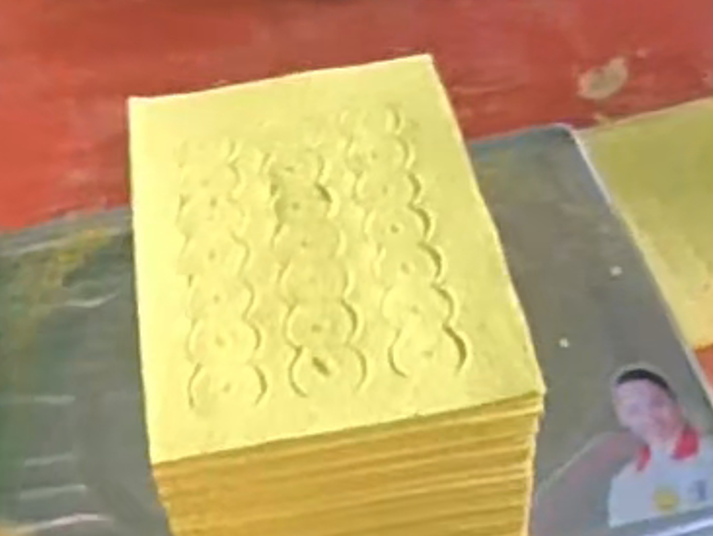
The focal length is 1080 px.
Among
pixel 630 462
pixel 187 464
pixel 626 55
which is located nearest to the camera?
pixel 187 464

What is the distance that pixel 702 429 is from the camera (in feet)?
1.438

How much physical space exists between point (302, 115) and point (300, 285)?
0.260ft

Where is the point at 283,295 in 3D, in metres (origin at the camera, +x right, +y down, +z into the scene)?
(-0.024, 0.009, 0.355)

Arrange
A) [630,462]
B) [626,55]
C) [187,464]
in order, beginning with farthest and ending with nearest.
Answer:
[626,55]
[630,462]
[187,464]

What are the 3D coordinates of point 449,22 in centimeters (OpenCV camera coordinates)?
(6.5, -17.2, 74.8)

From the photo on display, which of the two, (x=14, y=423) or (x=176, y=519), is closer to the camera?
(x=176, y=519)

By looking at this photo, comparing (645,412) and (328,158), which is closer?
(328,158)

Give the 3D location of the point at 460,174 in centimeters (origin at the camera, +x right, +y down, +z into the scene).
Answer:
(3.7, -3.3, 38.4)

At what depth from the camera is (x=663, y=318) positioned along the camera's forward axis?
0.473m

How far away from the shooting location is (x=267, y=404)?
12.95 inches

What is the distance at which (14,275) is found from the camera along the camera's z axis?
1.641ft

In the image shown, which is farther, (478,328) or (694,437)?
(694,437)

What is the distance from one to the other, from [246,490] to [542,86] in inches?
17.38

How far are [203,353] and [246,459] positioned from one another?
1.40 inches

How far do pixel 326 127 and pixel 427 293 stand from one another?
0.086 metres

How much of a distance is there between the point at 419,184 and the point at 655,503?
15.6cm

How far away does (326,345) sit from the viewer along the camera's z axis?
341mm

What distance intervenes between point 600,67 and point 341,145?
14.97 inches

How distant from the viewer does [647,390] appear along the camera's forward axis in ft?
1.477

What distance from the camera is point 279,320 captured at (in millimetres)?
348

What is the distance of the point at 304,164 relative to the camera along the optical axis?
0.392m

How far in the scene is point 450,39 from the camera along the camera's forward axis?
736 millimetres
